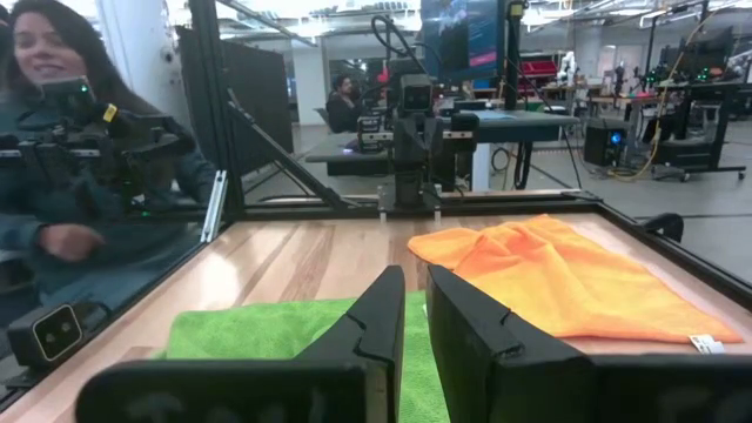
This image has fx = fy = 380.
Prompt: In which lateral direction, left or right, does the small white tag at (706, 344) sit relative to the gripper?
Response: right

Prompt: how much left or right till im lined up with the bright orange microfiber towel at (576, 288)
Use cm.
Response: 23.3 centimetres right

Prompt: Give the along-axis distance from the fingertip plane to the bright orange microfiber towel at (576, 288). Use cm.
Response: about 30.7 centimetres

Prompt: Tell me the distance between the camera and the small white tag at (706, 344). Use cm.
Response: about 36.4 centimetres

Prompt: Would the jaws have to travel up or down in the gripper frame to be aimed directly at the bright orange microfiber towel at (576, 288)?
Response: down

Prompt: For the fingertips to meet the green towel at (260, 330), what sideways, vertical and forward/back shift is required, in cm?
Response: 13.2 centimetres left, then 19.7 centimetres down, then 23.0 centimetres forward

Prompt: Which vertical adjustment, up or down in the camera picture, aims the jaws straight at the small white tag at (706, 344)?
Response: down

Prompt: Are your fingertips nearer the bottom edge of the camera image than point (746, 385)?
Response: no

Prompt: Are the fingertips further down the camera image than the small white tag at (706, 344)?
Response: no

